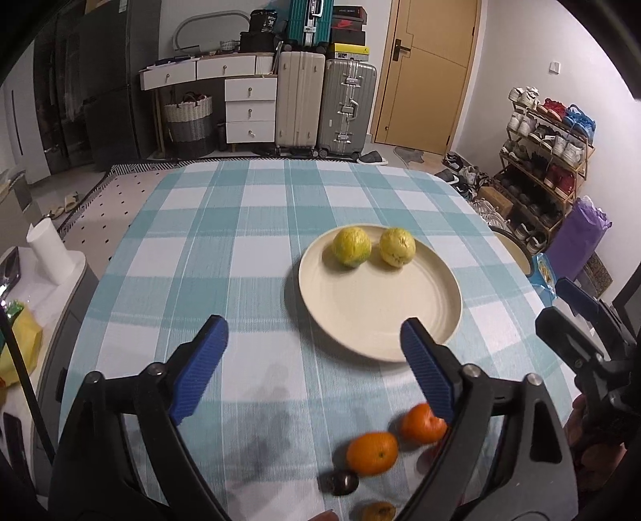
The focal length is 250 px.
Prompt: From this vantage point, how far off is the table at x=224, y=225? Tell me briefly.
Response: 35.1 centimeters or so.

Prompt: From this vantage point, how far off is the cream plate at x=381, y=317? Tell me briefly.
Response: 25.9 centimeters or so.

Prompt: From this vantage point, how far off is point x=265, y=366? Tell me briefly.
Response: 21.0 centimeters or so.

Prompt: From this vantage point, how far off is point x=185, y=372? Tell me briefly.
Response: 6.8 centimeters or so.

